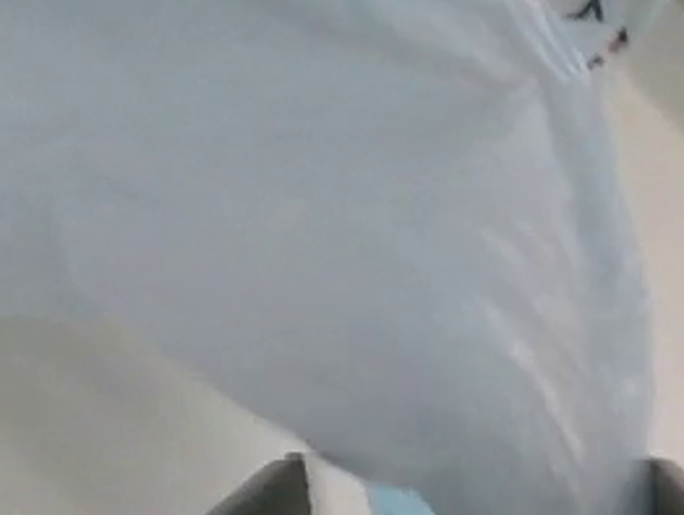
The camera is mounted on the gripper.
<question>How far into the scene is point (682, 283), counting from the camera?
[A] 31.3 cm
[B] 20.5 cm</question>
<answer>A</answer>
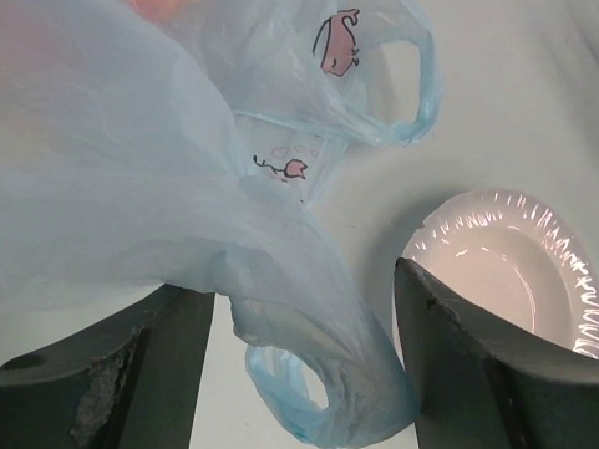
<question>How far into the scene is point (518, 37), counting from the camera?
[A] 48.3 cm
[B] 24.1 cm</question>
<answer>A</answer>
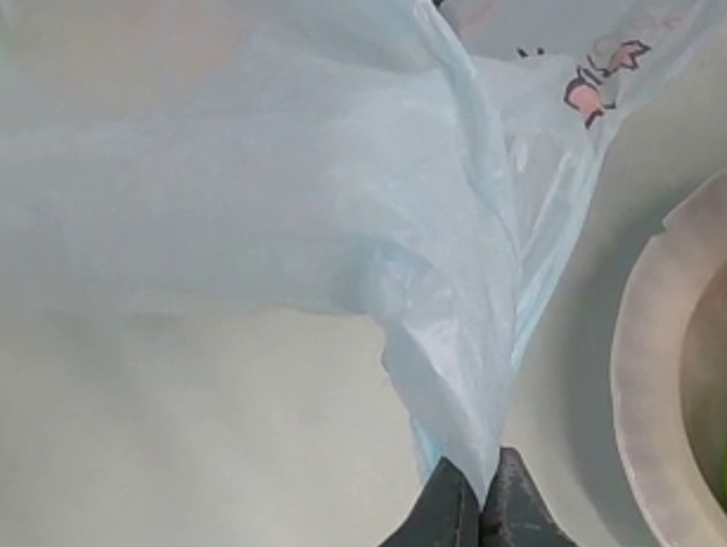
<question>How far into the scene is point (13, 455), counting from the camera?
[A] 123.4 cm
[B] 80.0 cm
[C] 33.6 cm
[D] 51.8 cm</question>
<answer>C</answer>
